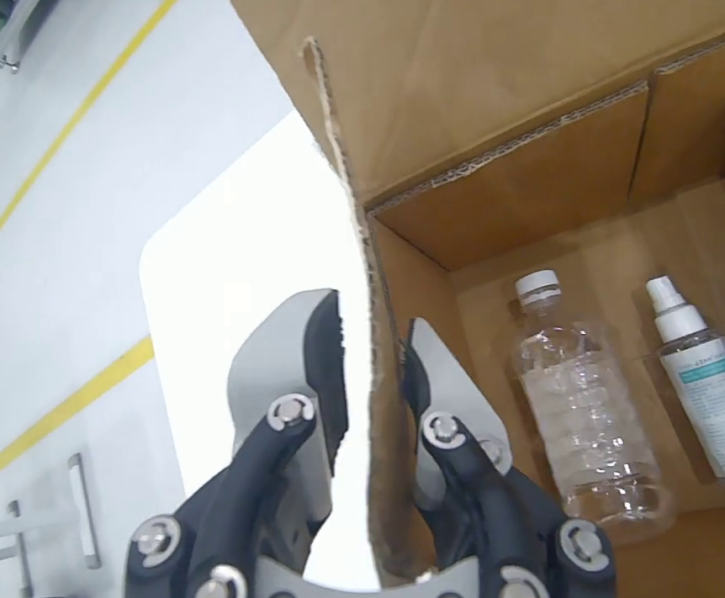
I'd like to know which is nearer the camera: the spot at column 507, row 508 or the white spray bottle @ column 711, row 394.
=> The spot at column 507, row 508
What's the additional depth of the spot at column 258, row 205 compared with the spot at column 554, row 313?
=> 194 millimetres
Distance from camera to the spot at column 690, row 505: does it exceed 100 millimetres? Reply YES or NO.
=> YES
